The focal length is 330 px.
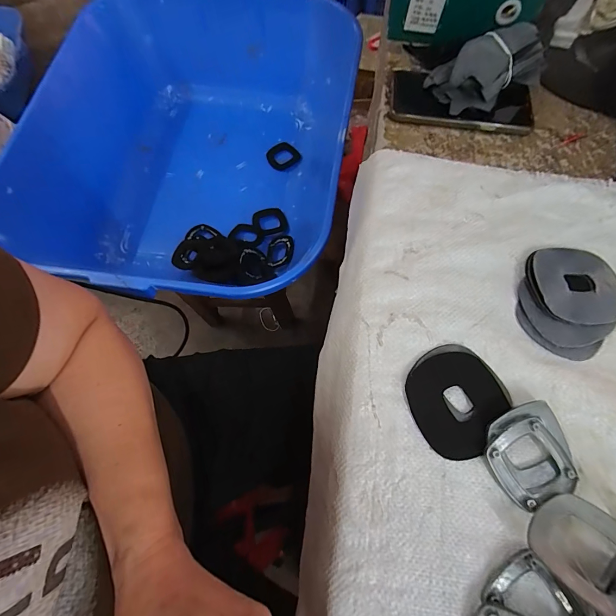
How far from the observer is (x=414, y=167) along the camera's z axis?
36.7cm

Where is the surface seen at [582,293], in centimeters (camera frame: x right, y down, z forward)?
(25.0, -1.4, 30.5)

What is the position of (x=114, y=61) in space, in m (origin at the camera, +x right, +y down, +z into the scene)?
(-0.390, -0.496, 0.674)

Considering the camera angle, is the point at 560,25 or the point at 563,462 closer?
the point at 563,462

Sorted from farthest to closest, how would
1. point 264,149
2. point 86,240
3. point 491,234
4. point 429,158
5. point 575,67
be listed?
point 264,149 > point 86,240 > point 575,67 > point 429,158 > point 491,234

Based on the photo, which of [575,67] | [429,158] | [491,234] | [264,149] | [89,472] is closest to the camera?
[89,472]

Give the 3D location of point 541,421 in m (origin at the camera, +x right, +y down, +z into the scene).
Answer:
(0.183, 0.089, 0.262)

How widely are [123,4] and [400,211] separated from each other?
0.72 m

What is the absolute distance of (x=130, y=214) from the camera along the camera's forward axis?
26.55 inches

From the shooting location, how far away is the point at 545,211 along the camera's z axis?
1.143ft

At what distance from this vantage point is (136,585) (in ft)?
0.57

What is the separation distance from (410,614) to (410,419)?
12.7 centimetres

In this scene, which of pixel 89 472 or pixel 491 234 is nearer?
pixel 89 472

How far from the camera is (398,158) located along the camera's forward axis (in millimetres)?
368

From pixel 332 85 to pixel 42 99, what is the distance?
52.4 cm

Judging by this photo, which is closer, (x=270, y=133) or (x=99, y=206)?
(x=99, y=206)

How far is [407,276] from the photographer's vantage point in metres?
0.32

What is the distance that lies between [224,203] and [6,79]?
1.17m

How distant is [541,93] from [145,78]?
0.74m

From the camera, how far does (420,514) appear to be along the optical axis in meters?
0.25

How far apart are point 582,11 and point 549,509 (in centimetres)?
53.6

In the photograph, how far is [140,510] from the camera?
7.80 inches

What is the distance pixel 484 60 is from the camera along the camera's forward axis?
364 mm
